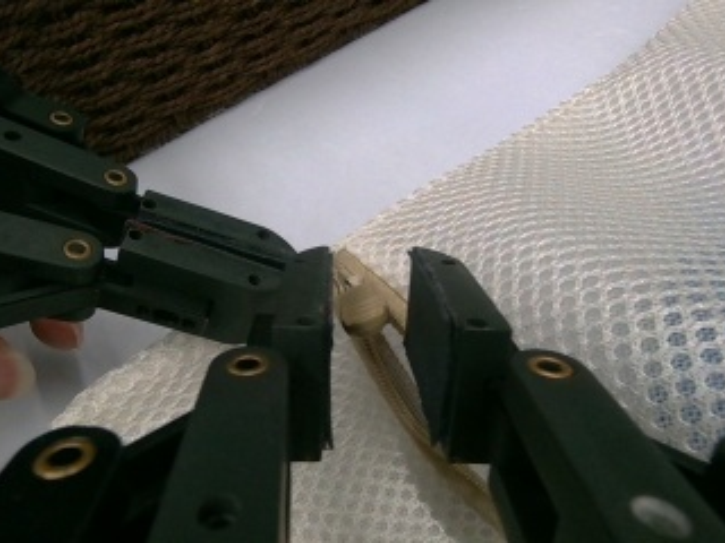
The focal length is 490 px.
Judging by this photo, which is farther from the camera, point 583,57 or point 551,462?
point 583,57

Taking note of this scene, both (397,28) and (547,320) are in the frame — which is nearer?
(547,320)

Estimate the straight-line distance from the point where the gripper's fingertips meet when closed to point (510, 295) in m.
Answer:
0.041

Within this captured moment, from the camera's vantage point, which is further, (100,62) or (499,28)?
(499,28)

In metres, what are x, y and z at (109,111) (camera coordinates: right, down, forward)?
(-0.111, -0.070, 0.208)

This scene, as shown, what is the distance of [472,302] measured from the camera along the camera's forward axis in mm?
79

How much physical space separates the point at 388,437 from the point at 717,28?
0.249 meters

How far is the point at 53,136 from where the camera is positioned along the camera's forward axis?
117 mm

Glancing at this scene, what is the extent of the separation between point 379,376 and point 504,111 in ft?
0.520

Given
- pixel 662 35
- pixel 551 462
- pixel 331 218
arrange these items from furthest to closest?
pixel 662 35
pixel 331 218
pixel 551 462

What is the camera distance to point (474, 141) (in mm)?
211

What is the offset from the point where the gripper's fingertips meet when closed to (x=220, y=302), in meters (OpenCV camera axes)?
(-0.035, 0.001, 0.005)

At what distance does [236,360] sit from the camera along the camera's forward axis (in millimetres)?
67

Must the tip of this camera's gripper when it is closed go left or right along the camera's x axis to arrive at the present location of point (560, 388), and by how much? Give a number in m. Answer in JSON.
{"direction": "right", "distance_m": 0.025}

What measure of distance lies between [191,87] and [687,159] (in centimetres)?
20.6

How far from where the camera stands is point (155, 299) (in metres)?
0.113

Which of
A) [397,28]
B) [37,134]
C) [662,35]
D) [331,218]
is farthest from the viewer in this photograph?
[397,28]

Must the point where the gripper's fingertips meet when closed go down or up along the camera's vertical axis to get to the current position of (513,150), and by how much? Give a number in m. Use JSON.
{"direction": "up", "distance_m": 0.055}

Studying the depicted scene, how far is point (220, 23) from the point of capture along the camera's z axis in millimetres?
217

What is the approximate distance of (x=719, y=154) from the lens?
0.182 metres

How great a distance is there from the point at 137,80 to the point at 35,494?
7.99 inches

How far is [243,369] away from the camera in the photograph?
67 mm

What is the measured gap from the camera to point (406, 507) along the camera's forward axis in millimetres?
94

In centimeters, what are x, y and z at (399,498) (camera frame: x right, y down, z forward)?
(0.7, 4.4, 9.5)

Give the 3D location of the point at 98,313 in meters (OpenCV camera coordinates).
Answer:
(-0.100, 0.016, 0.179)
